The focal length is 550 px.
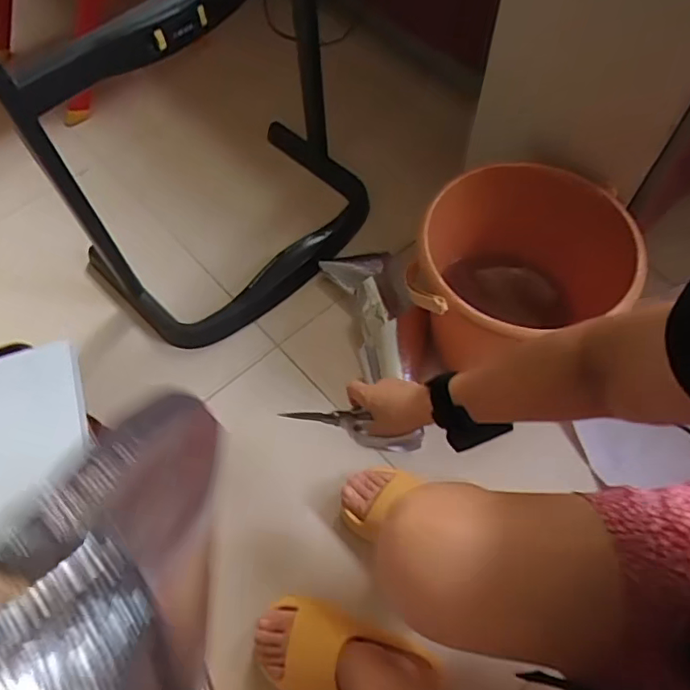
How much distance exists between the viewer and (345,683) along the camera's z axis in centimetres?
61.0

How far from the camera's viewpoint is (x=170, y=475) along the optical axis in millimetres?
764

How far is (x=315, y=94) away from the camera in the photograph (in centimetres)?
97.7

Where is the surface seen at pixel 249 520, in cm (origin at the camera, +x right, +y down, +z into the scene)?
(-13.7, 25.3, 79.1)

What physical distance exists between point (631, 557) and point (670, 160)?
0.56m

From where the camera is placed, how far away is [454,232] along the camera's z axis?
0.86 meters

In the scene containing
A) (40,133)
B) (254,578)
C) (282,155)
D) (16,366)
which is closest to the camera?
(16,366)

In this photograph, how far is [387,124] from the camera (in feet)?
4.64

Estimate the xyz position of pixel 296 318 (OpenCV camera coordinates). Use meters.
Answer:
(-0.084, -0.046, 0.952)

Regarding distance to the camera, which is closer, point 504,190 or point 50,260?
point 504,190

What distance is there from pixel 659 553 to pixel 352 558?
1.646 feet

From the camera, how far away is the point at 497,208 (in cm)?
82.2

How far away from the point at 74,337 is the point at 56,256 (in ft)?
0.49

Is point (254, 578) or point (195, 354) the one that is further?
point (195, 354)

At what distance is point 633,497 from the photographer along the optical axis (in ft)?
1.41

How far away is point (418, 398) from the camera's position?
0.56 meters

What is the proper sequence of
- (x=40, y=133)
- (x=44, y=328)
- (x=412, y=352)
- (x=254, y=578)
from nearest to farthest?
(x=40, y=133), (x=254, y=578), (x=412, y=352), (x=44, y=328)

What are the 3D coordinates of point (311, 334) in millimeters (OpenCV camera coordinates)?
(-57, -18, 939)

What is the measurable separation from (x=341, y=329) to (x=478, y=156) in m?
0.41

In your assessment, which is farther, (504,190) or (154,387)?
(154,387)

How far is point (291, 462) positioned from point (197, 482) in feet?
0.45

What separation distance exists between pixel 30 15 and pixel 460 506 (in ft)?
4.62

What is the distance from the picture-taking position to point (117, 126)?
1108 millimetres
